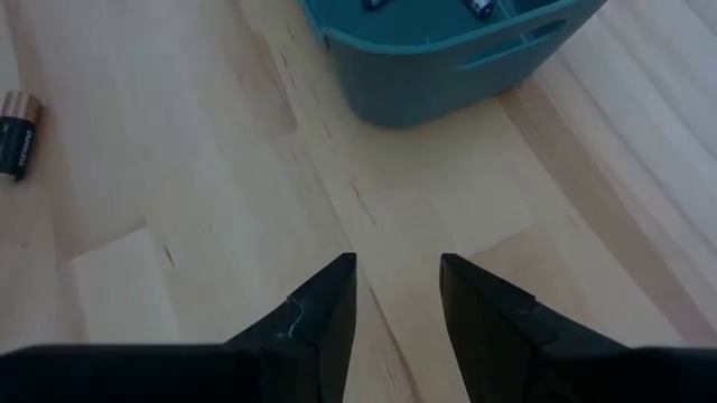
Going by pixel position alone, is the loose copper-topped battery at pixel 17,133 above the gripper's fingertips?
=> yes
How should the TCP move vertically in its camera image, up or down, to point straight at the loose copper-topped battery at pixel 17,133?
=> up
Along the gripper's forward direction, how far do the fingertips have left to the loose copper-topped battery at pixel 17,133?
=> 9.8 centimetres
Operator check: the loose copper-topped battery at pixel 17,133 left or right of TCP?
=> left
